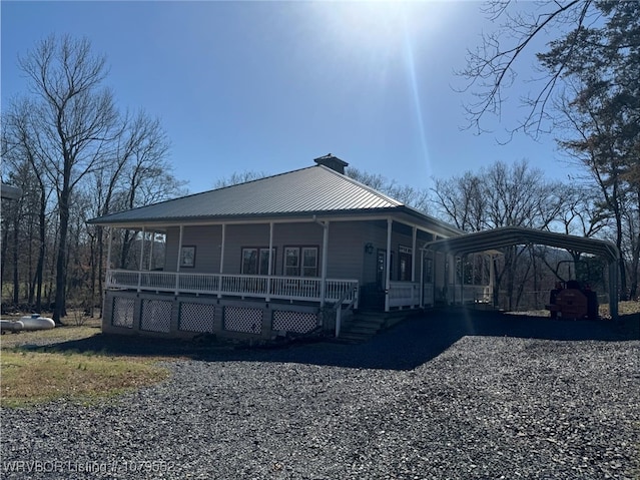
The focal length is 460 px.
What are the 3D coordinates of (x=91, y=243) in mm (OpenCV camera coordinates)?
(-17936, 234, 36239)

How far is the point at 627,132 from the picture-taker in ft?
50.1

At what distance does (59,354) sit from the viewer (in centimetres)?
1306

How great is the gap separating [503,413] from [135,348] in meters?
12.6

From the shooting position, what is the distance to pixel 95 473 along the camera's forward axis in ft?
13.8

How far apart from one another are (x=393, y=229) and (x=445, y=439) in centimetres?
1390

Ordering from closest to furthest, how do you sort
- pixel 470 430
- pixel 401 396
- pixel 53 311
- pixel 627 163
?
1. pixel 470 430
2. pixel 401 396
3. pixel 627 163
4. pixel 53 311

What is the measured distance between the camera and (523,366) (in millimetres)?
8605

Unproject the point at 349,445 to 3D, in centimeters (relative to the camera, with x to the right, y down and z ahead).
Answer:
(31, 218, 489)

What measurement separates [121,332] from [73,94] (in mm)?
17048

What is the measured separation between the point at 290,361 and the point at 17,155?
28.4 meters

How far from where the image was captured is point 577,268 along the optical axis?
29075mm

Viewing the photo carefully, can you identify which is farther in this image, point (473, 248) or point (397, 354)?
point (473, 248)

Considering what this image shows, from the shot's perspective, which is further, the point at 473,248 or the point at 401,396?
the point at 473,248

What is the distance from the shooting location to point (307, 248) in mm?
17626

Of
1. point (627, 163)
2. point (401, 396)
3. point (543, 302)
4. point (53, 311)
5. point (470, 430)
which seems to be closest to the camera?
point (470, 430)

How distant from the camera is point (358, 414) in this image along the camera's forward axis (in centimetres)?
600

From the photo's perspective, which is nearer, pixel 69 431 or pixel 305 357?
pixel 69 431

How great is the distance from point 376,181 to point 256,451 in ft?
143

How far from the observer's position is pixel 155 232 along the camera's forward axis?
75.7 ft

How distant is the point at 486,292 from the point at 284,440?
22007 mm

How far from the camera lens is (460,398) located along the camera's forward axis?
645 cm

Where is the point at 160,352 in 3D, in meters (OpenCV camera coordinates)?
(-4.73, 3.34, 13.72)
